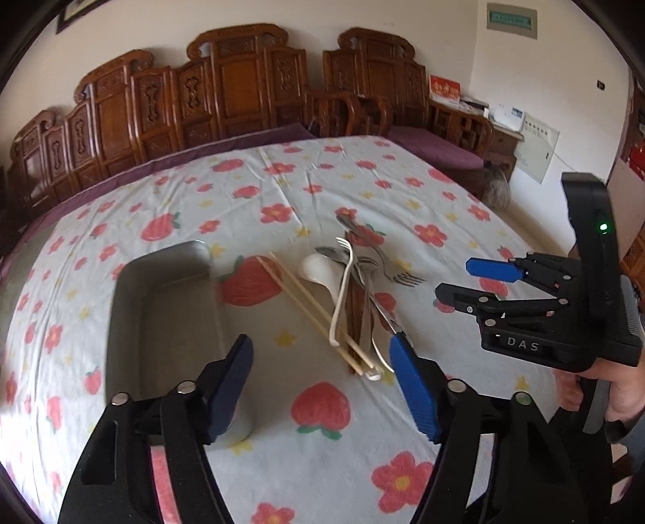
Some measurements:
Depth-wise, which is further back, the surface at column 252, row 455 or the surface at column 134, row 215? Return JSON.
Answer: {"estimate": "surface at column 134, row 215"}
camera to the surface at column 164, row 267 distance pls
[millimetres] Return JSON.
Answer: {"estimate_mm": 253}
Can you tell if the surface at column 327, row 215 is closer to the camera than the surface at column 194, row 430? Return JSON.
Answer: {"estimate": false}
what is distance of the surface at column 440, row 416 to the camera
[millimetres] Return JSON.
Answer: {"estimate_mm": 63}
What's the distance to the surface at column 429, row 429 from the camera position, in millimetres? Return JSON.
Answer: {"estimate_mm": 64}
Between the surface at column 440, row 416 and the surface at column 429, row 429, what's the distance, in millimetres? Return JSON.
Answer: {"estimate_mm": 6}
